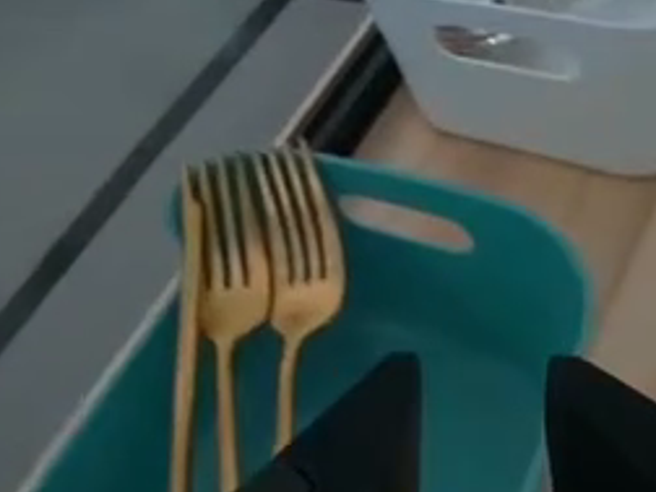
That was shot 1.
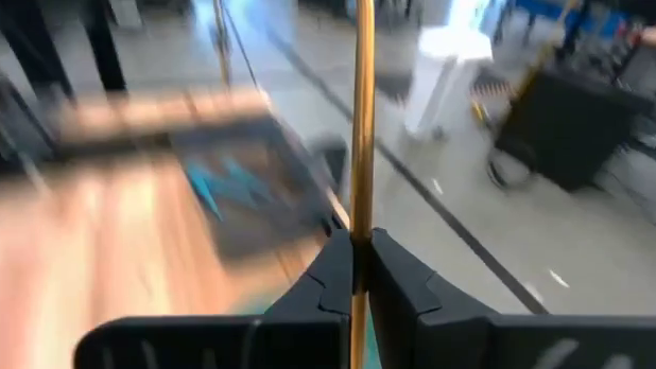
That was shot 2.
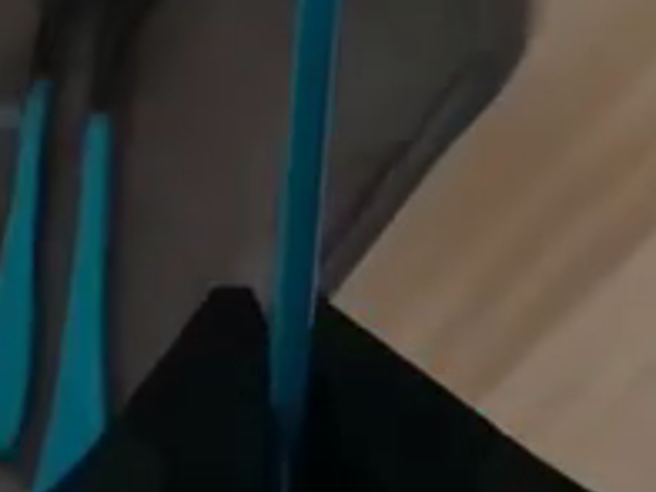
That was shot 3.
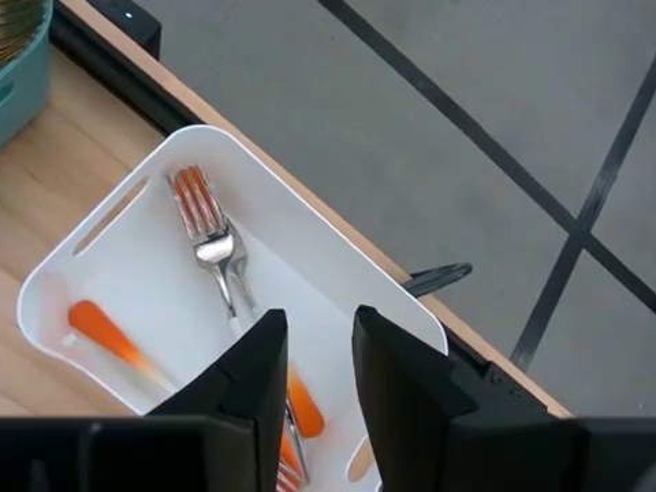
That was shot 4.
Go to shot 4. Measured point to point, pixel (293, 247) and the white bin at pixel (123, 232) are 107mm apart.
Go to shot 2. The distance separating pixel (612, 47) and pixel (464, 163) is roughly 2556mm.
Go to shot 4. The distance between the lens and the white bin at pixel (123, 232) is 266mm.
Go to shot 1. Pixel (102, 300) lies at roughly 1528mm from the camera.
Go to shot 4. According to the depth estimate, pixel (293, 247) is 282mm from the camera.
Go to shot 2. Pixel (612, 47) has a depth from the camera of 3282mm.
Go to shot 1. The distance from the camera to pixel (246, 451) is 265mm.
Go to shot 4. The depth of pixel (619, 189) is 1787mm.
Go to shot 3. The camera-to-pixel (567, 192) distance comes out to 258mm.
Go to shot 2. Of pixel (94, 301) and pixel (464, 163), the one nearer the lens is pixel (94, 301).
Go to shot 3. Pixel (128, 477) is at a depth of 67mm.
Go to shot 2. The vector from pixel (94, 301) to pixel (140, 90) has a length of 2446mm.
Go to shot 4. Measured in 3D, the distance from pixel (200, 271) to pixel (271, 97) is 1087mm.
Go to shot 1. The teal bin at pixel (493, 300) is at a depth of 254mm.
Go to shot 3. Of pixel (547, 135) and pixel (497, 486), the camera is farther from pixel (547, 135).
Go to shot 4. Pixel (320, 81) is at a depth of 1348mm.
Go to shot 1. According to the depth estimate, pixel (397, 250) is 265mm from the camera.
